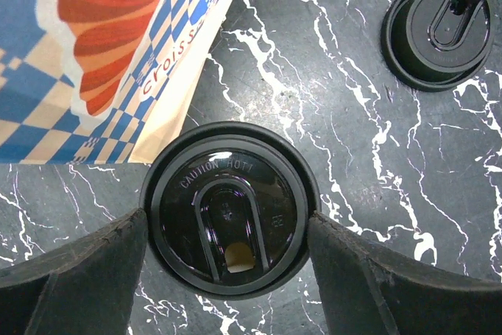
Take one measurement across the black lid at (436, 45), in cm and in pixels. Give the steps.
Real size ~ 8.0 cm
Endpoints: (382, 45), (491, 45)
Size in pixels = 491 - 382 = 109 px
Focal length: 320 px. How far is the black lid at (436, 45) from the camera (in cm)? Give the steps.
Distance from the camera = focal length * real size / size in pixels = 320 * 8.0 / 109 = 23.5 cm
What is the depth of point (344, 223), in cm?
27.0
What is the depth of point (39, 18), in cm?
4.8
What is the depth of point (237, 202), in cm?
14.5
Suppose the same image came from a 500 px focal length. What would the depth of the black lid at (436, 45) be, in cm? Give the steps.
Distance from the camera = focal length * real size / size in pixels = 500 * 8.0 / 109 = 36.7 cm
